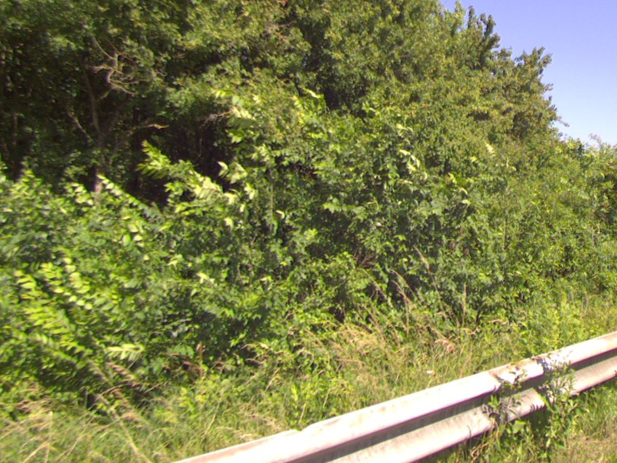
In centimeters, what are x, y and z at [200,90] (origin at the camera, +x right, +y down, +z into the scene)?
(-122, -158, 780)

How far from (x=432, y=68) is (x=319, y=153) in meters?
6.84

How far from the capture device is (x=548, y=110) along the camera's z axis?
2112cm

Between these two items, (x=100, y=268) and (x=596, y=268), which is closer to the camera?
(x=100, y=268)

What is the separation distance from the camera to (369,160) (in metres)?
7.00

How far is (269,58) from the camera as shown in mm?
8799

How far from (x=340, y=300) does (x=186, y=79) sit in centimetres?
293

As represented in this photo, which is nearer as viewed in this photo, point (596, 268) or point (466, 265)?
point (466, 265)

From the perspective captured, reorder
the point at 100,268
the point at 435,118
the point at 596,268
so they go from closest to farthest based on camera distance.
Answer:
the point at 100,268 → the point at 435,118 → the point at 596,268

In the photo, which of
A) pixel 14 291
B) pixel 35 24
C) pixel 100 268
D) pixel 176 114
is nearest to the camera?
pixel 100 268

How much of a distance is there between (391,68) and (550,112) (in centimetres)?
1388

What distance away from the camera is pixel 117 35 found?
8.13 m

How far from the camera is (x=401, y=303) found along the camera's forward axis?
24.2 ft

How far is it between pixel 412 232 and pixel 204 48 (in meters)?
4.31

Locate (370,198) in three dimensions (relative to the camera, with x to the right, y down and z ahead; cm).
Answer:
(73, -36, 749)

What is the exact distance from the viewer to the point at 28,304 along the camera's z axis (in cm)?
589

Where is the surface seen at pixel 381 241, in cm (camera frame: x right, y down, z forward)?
(78, 10, 691)

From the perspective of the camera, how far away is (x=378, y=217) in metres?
7.13

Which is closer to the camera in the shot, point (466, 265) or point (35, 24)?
point (35, 24)

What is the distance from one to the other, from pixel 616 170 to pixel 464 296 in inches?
365

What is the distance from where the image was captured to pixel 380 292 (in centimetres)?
700

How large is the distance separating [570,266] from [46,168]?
9.59 metres

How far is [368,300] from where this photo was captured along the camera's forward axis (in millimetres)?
6835
